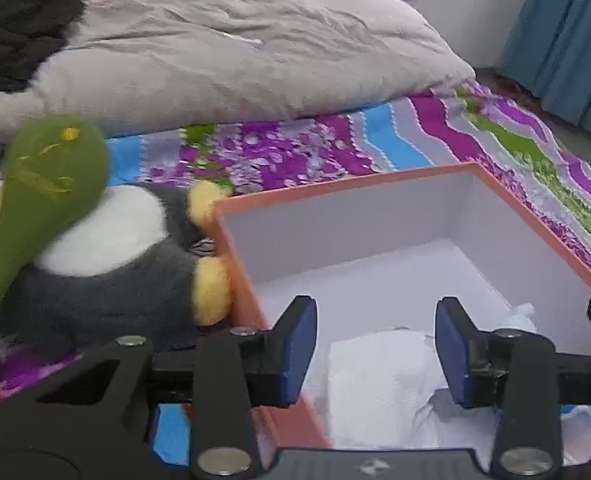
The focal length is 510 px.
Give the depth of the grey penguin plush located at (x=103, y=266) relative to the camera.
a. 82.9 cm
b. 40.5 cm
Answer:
b.
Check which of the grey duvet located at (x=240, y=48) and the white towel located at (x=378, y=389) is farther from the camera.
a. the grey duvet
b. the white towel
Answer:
a.
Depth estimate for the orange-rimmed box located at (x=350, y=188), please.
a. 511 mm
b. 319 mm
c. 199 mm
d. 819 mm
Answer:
a.
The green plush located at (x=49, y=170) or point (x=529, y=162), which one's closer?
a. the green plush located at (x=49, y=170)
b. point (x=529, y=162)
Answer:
a.
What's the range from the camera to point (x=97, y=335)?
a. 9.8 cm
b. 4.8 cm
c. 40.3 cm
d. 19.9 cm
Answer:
c.
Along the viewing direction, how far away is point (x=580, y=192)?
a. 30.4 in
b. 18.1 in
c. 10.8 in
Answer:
a.
